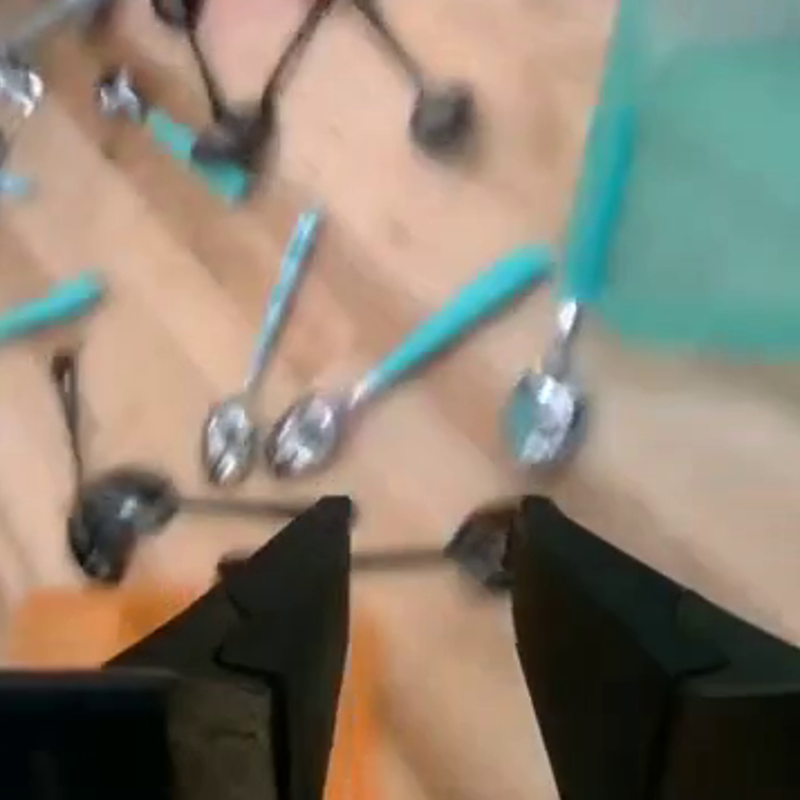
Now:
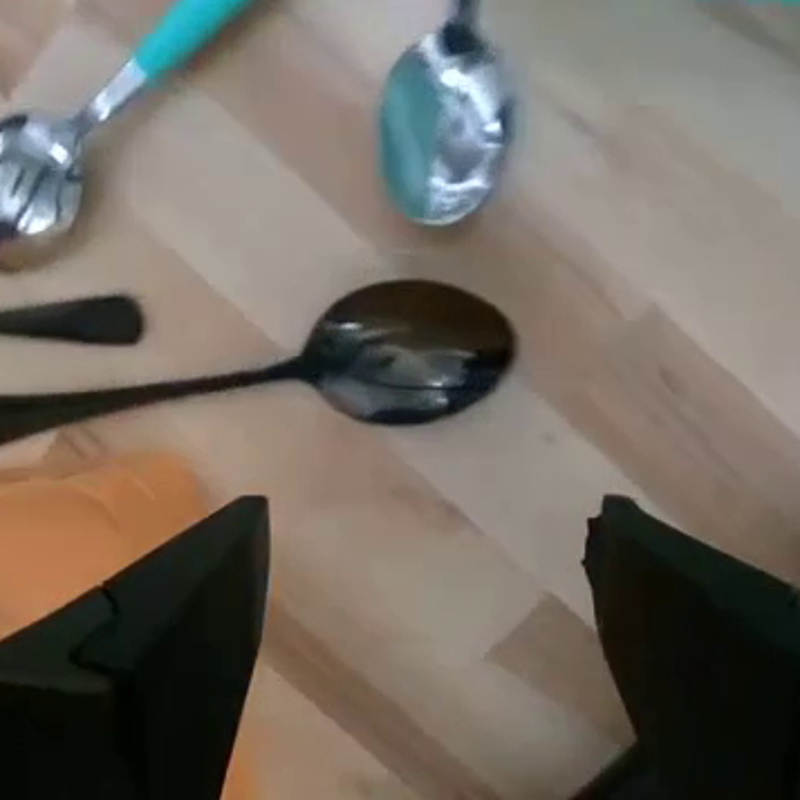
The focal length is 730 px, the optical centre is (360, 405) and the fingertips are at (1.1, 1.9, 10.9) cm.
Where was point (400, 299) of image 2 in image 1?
[511, 511]
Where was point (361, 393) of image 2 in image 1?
[482, 567]
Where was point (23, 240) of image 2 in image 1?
[296, 464]
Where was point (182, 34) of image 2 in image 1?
[406, 358]
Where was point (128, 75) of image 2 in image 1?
[372, 377]
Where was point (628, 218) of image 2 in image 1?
[665, 478]
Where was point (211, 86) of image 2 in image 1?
[421, 386]
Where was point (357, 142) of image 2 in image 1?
[496, 423]
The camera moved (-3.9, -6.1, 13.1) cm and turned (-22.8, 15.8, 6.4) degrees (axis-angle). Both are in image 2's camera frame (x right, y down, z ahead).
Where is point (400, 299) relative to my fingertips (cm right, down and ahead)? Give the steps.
In image 1: (511, 511)
Lens distortion: small
Corrected for the turn = (511, 511) rotated by (22.8, -15.8, -6.4) degrees = (301, 209)
Shift in x = 301 − 400 = -99 px
Pixels from centre = 301 − 360 = -59 px
Depth = (focal length × move right − pixels from centre × move ahead) / shift = (730 × (-3.9) − (-59) × 13.1) / (-99) = (-2847 − (-772.9)) / (-99) = -2074.1 / (-99) = 21.0 cm
Right of the camera = (x − centre x) × depth / focal length = (400 − 360) × 21.0 / 730 = 1.2 cm
Down from the camera = (y − centre y) × depth / focal length = (299 − 405) × 21.0 / 730 = -3.0 cm
Offset = (right, down, depth) − fingertips = (1.2, -3.0, 21.0) − (1.1, 1.9, 10.9) = (0.1, -4.9, 10.1) cm
Between the fingers? no
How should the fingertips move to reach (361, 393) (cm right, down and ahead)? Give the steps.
In image 1: (482, 567)
Lens distortion: small
Corrected for the turn = (482, 567) rotated by (22.8, -15.8, -6.4) degrees = (277, 268)
Shift in y = 268 − 393 = -125 px
Pixels from centre = 268 − 405 = -137 px
Depth = (focal length × move down − pixels from centre × move ahead) / shift = (730 × (-6.1) − (-137) × 13.1) / (-125) = (-4453 − (-1794.7)) / (-125) = -2658.3 / (-125) = 21.3 cm
Right of the camera = (x − centre x) × depth / focal length = (361 − 360) × 21.3 / 730 = 0.0 cm
Down from the camera = (y − centre y) × depth / focal length = (393 − 405) × 21.3 / 730 = -0.4 cm
Offset = (right, down, depth) − fingertips = (0.0, -0.4, 21.3) − (1.1, 1.9, 10.9) = (-1.1, -2.3, 10.4) cm
Between the fingers? no
